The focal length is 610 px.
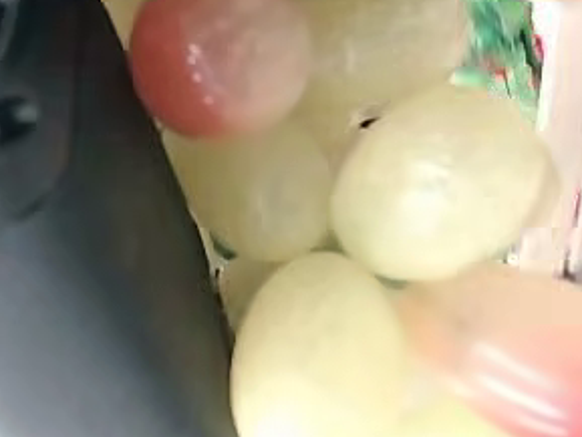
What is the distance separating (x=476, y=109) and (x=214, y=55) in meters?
0.033

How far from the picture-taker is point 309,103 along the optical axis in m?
0.077

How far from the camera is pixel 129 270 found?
63 millimetres

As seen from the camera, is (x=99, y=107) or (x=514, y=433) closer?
(x=99, y=107)

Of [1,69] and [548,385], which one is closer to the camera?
[1,69]

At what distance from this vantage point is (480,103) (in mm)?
78

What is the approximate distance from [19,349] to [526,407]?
5.8cm

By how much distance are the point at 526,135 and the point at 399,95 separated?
0.015 m

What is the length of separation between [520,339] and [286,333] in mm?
27

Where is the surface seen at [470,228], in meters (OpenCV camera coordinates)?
(0.020, 0.001, 0.076)

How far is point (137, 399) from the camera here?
71 millimetres

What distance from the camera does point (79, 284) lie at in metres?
0.060

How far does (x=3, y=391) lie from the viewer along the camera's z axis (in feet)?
0.212

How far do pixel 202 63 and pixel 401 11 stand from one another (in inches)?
1.00

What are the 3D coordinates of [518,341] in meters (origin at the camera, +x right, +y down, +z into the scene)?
(0.026, 0.014, 0.078)

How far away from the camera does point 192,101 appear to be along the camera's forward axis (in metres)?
0.064

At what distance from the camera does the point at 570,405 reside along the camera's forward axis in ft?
0.250

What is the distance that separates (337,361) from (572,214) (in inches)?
28.04

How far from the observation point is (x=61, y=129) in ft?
0.172

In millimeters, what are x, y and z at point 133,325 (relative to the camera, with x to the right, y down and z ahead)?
(-17, 12, 66)

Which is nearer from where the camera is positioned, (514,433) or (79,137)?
(79,137)
